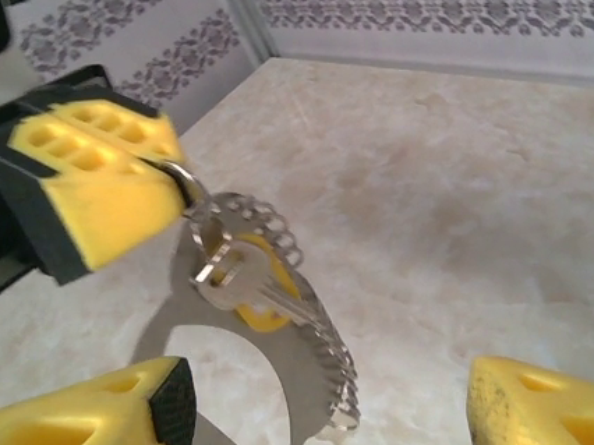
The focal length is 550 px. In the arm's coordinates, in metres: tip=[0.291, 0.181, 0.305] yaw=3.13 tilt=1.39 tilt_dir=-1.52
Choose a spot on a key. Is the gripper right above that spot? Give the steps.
Key: at (246, 288)
Where the gripper would land: below the image
Error right in the image ≈ -0.047 m
Error up in the image ≈ 0.073 m
Image right, in the arm's axes = (cos(yaw), sin(yaw)) = (cos(3.13), sin(3.13)) = (-1.000, 0.012)
Image up, in the arm's axes = (-sin(yaw), cos(yaw)) = (-0.012, -1.000)
Move = error right × image right + error up × image up = -0.047 × (-1.000, 0.012) + 0.073 × (-0.012, -1.000) = (0.046, -0.074) m
Goal = tip + move = (0.291, 0.181) + (0.046, -0.074) = (0.337, 0.107) m
Distance to move = √(0.046² + (-0.074)²) = 0.087 m
Lined up (within 0.02 m)? 0.087 ≥ 0.02, so no
